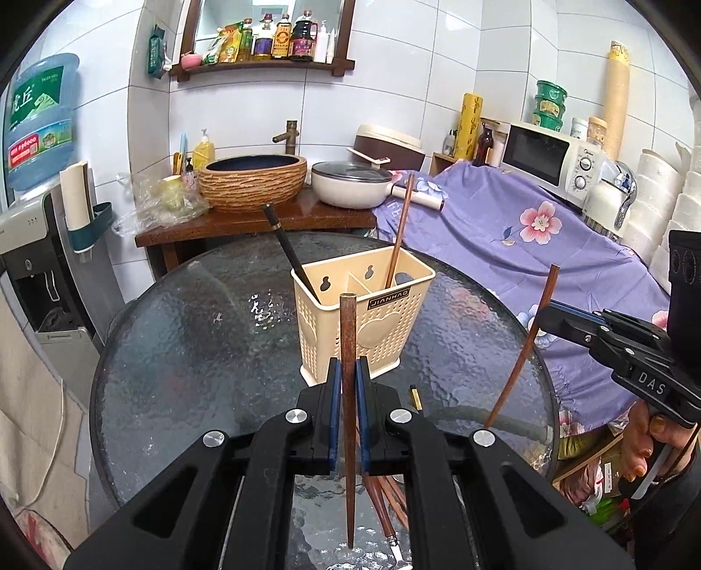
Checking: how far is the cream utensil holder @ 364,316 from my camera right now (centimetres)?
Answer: 25.6 centimetres
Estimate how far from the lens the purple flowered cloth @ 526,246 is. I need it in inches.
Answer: 29.6 inches
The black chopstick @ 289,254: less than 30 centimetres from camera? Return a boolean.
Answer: True
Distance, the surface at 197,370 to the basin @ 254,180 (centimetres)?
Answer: 58.2 centimetres
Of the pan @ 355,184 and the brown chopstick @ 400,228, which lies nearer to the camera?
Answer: The brown chopstick
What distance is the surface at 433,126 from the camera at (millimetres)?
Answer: 1150 millimetres
